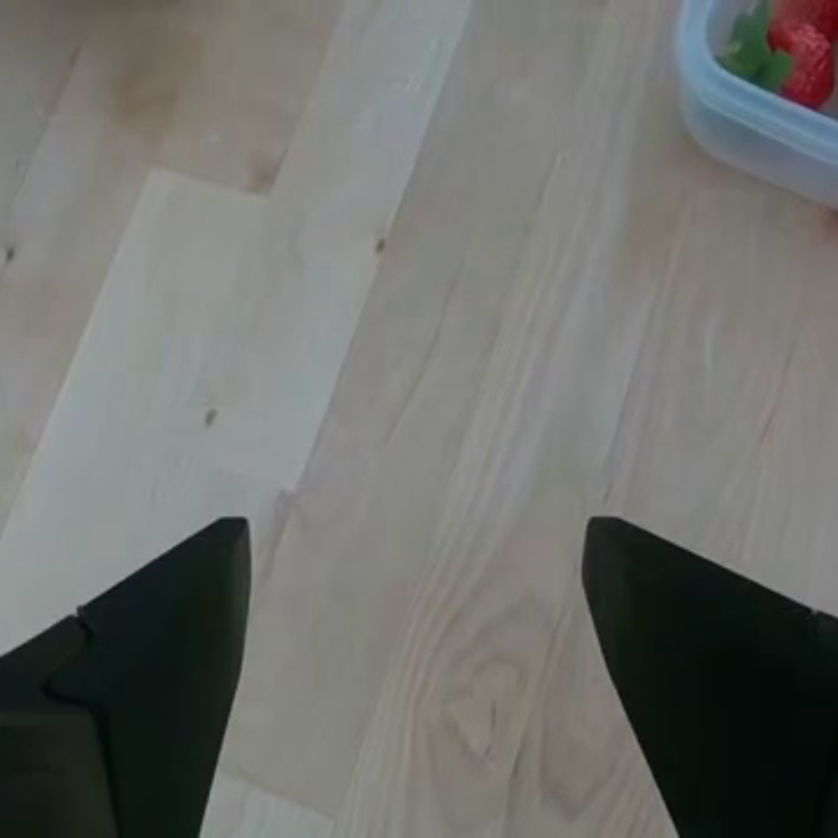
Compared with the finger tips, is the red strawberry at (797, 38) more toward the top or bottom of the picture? Top
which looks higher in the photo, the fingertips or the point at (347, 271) The point at (347, 271)
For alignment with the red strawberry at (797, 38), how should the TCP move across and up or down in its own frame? Right by 13.0 centimeters, up by 9.0 centimeters
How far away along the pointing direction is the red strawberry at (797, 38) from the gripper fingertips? ~16.9 centimeters
